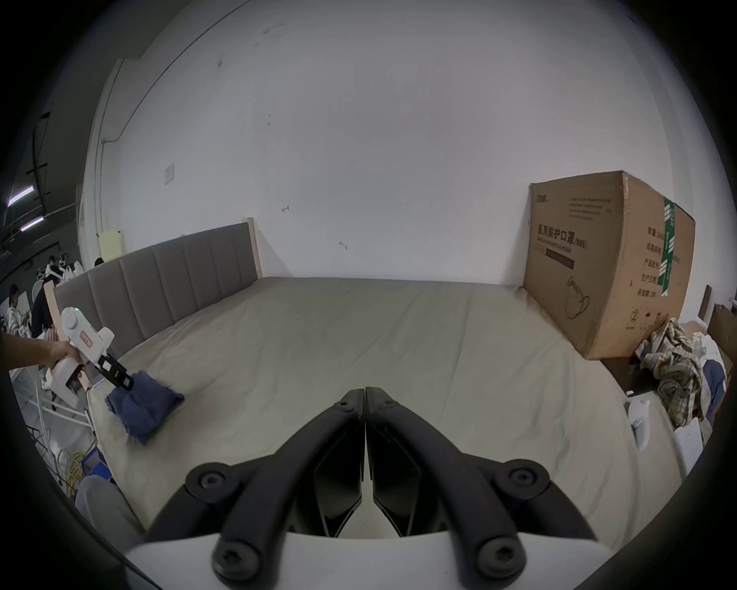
3D distance between the point at (x=386, y=228) and the point at (x=436, y=365)	0.728m
line length the point at (x=450, y=379) to the point at (x=509, y=282)	0.774m
depth reading for the point at (x=499, y=297)	0.795m
nearer of the point at (x=450, y=379) and the point at (x=509, y=282)	the point at (x=450, y=379)
the point at (x=436, y=365) observed depth	0.470m
the point at (x=323, y=313) depth from viewpoint	0.753m
